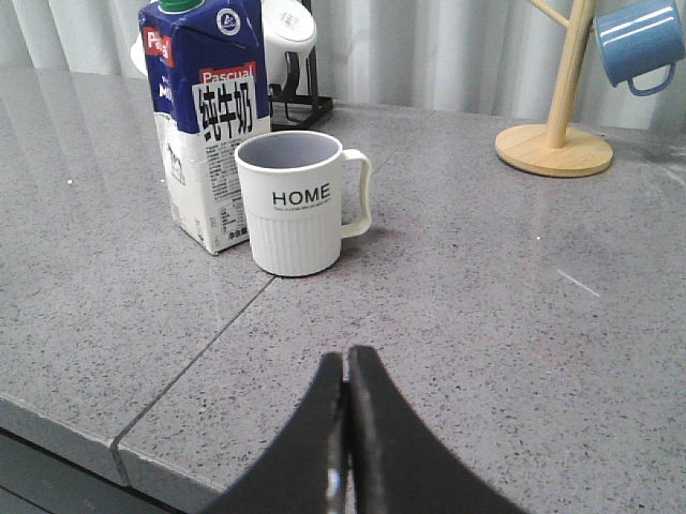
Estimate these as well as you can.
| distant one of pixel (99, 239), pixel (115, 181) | Pixel (115, 181). |
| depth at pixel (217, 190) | 42.7 cm. |
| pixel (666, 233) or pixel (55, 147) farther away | Pixel (55, 147). |
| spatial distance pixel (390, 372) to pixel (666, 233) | 29.9 cm. |
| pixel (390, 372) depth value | 33.6 cm. |
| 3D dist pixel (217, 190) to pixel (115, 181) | 22.3 cm. |
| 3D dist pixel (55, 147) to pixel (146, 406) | 48.8 cm. |
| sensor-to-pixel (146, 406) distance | 31.9 cm. |
